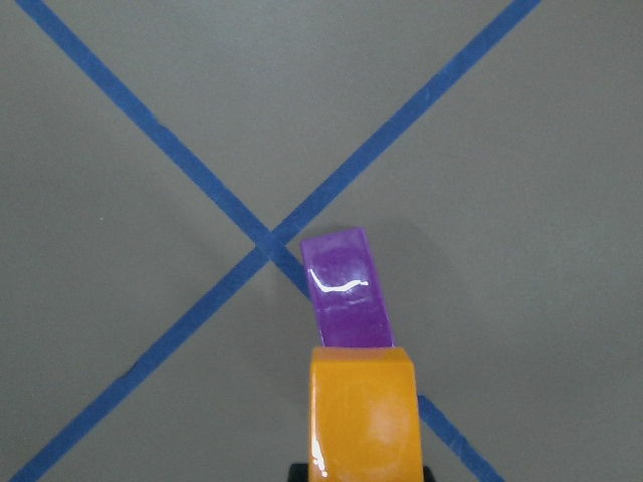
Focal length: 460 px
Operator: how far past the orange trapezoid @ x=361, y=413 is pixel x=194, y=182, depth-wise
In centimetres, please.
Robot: The extra depth of pixel x=194, y=182 over the orange trapezoid @ x=361, y=413 is 9.6 cm.
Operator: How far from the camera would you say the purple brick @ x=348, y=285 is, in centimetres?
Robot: The distance between the lens and the purple brick @ x=348, y=285 is 20.3 cm.
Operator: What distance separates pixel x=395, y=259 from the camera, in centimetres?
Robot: The distance between the lens and pixel x=395, y=259 is 23.4 cm.
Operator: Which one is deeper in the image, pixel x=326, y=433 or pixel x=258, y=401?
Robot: Between pixel x=326, y=433 and pixel x=258, y=401, the one that lies farther from the camera is pixel x=258, y=401.
